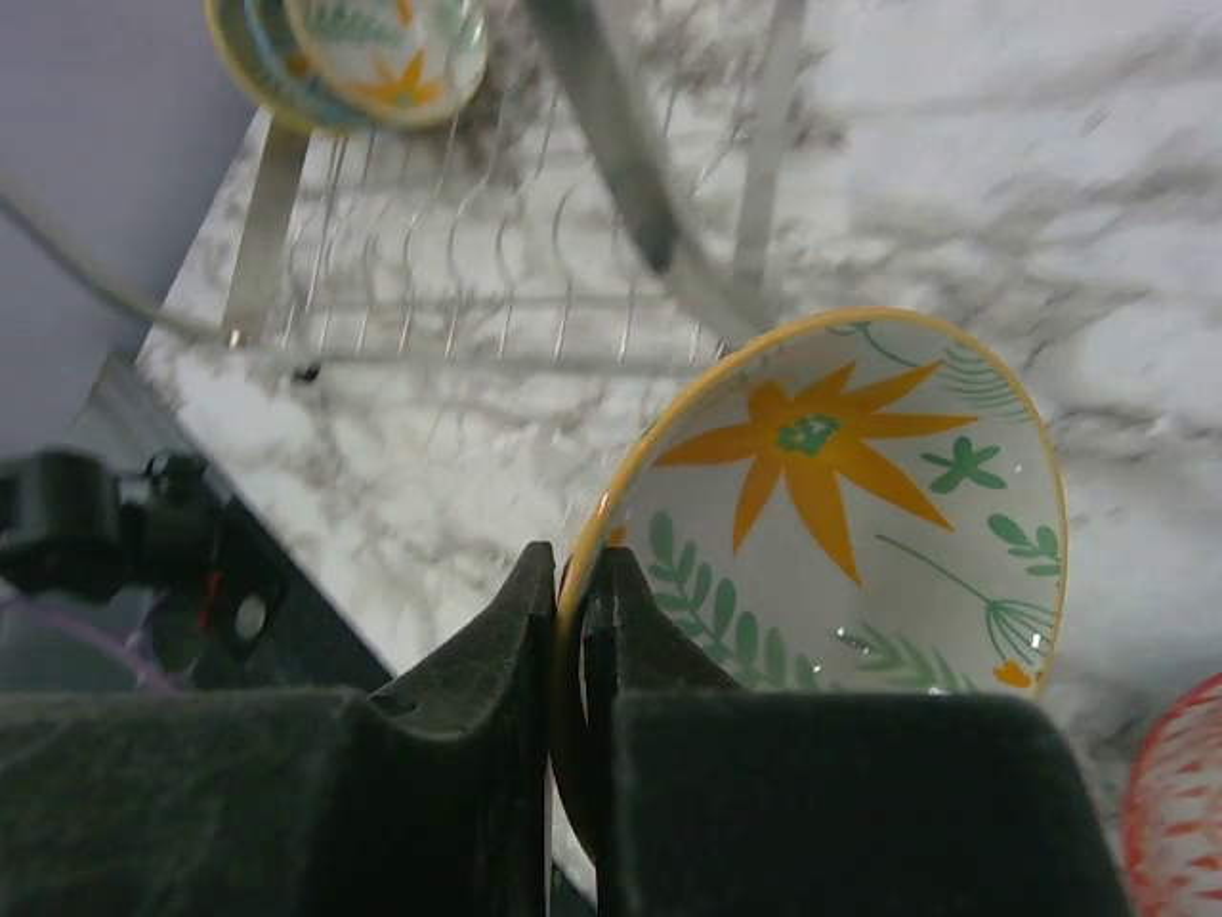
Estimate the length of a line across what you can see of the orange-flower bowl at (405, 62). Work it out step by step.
Real size ≈ 10.3 cm
Edges: (312, 63), (485, 63)
Apparent size = 485 - 312 = 173 px
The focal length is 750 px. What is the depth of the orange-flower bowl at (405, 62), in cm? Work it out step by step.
Depth = focal length * real size / apparent size = 750 * 10.3 / 173 = 44.7 cm
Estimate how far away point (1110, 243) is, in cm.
29.9
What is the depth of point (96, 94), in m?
0.619
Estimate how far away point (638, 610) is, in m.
0.104
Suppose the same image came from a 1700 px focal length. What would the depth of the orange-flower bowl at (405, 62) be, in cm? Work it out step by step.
Depth = focal length * real size / apparent size = 1700 * 10.3 / 173 = 101.2 cm
